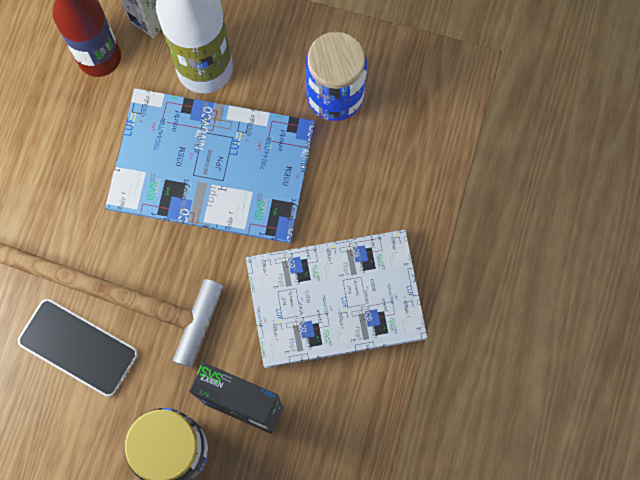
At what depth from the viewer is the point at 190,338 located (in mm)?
1359

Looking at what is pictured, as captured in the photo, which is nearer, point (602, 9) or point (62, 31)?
point (62, 31)

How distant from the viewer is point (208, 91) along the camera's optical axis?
1.46 metres

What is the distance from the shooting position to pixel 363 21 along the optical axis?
148.6cm

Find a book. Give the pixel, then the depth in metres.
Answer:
(211,166), 1.427 metres

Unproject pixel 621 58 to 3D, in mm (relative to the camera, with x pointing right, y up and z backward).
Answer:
(656, 395, -2380)

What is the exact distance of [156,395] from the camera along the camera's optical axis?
136.9cm

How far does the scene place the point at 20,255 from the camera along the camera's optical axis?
1385mm

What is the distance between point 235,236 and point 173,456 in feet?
1.01

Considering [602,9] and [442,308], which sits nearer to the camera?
[442,308]

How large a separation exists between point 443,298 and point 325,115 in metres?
0.91

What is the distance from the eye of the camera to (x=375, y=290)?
1.38 m

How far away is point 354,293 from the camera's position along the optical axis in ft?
4.53

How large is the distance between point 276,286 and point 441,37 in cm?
41.0

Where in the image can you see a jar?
(166,446)

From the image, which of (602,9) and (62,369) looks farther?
(602,9)

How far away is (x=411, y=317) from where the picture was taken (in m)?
1.38

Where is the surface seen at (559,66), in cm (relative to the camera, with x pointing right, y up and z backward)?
(52.0, 37.7, -237.6)

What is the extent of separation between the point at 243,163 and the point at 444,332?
93.2 cm
